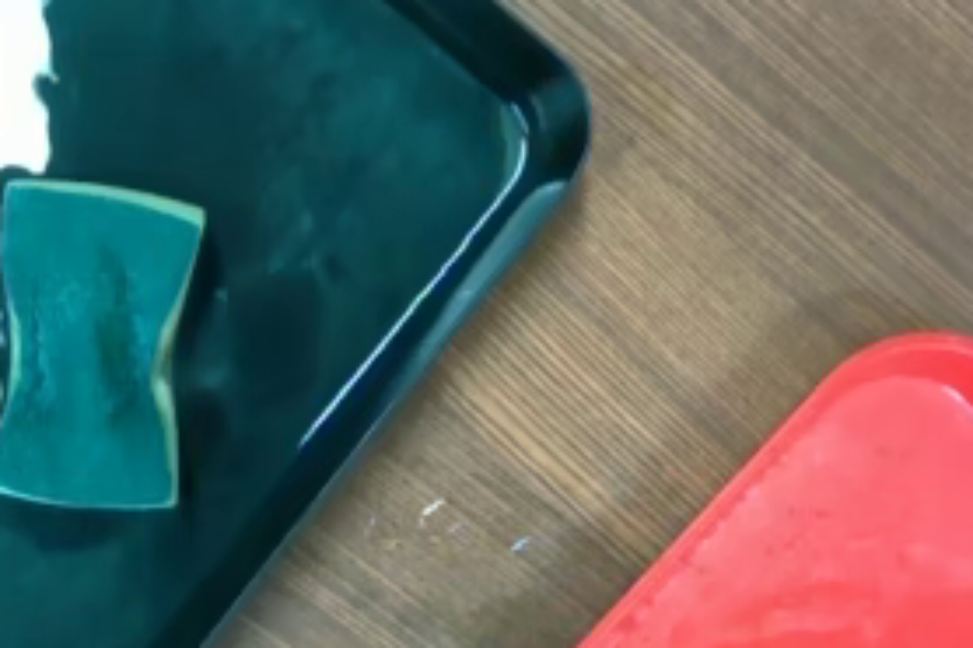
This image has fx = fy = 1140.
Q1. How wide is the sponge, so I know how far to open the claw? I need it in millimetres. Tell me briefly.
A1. The sponge is approximately 44 mm in width.

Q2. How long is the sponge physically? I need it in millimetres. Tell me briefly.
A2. Measured end to end, the sponge is approximately 90 mm.

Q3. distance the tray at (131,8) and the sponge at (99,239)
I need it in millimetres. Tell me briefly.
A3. The sponge at (99,239) lies at a distance from the tray at (131,8) of about 77 mm.

